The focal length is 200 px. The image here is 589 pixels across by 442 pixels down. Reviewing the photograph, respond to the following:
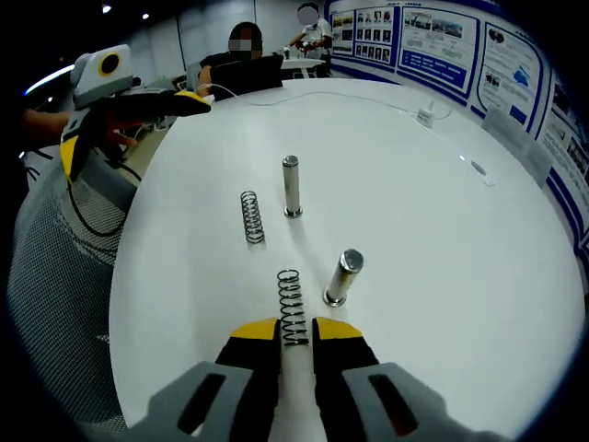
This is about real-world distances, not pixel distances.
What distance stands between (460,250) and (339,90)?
55.3 cm

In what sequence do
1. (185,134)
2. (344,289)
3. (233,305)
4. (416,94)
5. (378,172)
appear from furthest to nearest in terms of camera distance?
1. (416,94)
2. (185,134)
3. (378,172)
4. (233,305)
5. (344,289)

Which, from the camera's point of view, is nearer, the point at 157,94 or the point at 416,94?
the point at 157,94

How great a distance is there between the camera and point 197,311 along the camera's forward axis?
124mm

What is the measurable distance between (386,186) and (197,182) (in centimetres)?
22.6

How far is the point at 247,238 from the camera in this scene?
6.24 inches

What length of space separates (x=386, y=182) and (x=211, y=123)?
36.1 centimetres

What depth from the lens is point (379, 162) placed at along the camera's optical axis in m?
0.229

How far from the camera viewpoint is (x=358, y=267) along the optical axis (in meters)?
0.083

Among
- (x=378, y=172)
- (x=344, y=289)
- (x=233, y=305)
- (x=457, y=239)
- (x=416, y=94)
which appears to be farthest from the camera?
(x=416, y=94)

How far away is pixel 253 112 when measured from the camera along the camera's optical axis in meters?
0.356

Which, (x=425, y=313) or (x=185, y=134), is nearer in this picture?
(x=425, y=313)

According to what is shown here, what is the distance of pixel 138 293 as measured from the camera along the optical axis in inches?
5.04

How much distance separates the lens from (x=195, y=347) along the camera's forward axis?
4.19 inches

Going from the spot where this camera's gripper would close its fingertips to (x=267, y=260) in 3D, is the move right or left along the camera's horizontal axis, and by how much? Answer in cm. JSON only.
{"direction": "left", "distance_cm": 2.8}

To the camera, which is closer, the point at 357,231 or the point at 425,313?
the point at 425,313

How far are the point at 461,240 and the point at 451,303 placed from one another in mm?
76

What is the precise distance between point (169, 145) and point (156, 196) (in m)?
0.174

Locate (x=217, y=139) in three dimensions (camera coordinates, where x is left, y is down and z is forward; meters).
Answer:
(0.137, -0.151, 0.286)

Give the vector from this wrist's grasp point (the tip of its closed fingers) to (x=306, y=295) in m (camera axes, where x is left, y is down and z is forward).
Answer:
(-0.002, -0.014, 0.007)

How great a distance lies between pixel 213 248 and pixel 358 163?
7.58 inches

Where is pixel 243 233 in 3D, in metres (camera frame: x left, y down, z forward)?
(0.048, 0.005, 0.167)

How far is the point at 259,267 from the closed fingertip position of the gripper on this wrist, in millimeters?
50

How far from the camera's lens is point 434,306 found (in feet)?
0.386

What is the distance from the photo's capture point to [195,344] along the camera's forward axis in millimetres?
108

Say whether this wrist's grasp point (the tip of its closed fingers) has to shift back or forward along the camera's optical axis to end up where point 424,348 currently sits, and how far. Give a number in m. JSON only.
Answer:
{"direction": "back", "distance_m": 0.026}

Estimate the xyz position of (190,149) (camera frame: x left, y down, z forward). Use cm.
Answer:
(18.2, -13.3, 27.4)
